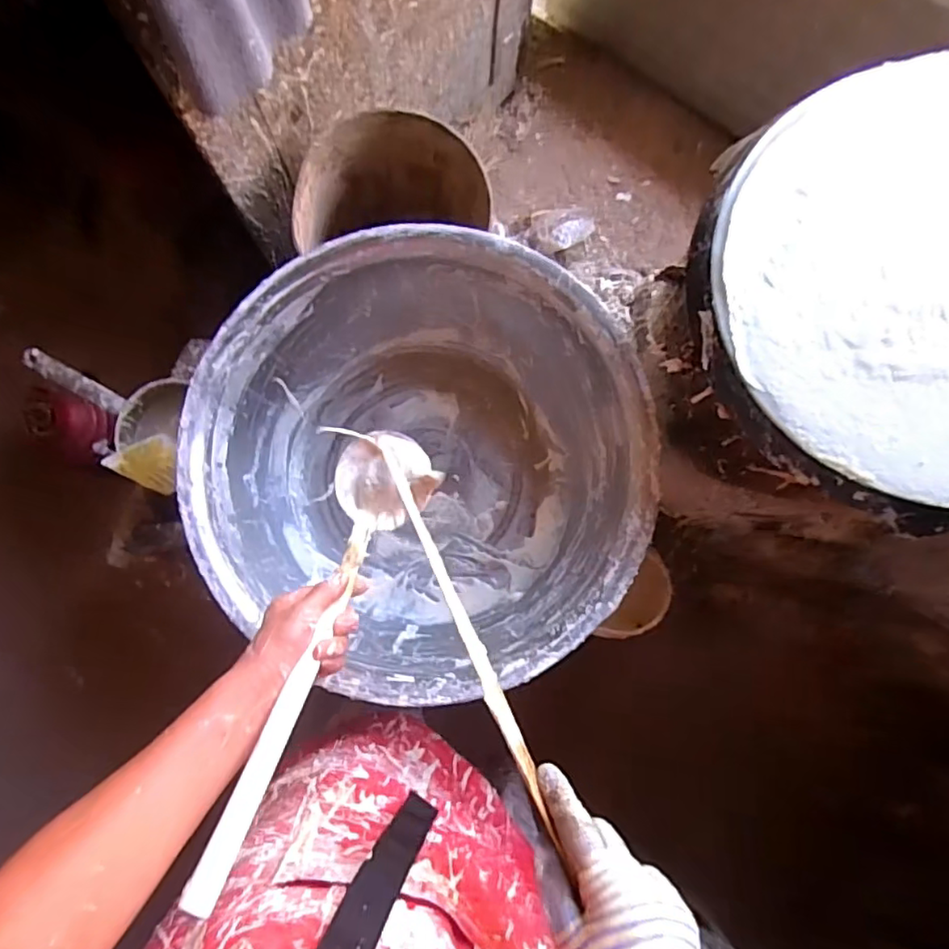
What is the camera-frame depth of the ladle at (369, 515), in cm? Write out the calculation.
Edges: (354, 430), (207, 917)
Real size across the view ≈ 40.6 cm
Apparent size = √((354 - 207)² + (917 - 430)²) = 509 px
Focal length ≈ 600 px
Depth = focal length · real size / apparent size = 600 · 40.6 / 509 = 47.9 cm
